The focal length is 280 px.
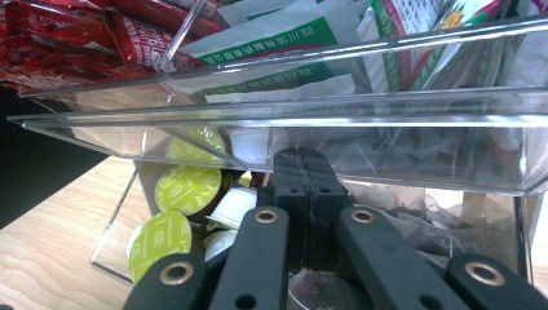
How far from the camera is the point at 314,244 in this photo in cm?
7.9

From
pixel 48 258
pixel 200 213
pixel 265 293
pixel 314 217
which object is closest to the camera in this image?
pixel 265 293

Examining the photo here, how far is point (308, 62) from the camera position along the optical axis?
0.086 meters

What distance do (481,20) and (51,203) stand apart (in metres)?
0.608

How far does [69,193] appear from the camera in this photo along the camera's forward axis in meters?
0.495

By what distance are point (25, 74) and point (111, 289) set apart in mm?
236

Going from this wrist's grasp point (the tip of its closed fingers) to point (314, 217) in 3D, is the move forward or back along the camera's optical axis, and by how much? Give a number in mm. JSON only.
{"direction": "back", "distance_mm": 34}

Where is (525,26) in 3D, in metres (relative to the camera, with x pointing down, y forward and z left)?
(-0.026, 0.057, -0.051)

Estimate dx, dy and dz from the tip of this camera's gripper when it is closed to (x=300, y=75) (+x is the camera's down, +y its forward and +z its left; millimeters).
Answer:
(-30, -28, 1)

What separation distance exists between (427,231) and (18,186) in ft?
2.122

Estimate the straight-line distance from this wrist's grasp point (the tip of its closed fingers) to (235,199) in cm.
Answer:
9.7

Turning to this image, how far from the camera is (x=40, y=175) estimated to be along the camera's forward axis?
0.534 m

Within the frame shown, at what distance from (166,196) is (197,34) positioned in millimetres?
134

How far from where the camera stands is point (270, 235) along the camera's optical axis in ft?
0.208

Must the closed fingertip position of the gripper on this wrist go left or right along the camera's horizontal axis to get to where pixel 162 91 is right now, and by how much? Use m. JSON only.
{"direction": "left", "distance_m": 0.054}

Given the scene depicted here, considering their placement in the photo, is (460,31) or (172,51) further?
(172,51)

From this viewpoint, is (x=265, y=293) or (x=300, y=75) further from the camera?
(x=300, y=75)

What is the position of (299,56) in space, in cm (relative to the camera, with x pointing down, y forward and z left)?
(-3.0, 8.6, -0.8)

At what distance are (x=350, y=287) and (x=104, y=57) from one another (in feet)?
0.436

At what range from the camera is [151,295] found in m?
0.050

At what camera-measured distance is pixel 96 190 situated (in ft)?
1.568

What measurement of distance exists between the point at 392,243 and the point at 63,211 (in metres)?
0.531

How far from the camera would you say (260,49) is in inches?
4.34

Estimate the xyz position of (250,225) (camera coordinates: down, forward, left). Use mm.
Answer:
(17, 67, 6)

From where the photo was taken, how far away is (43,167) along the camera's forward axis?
53.7 centimetres

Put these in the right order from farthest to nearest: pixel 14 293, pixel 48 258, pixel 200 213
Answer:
pixel 48 258
pixel 14 293
pixel 200 213
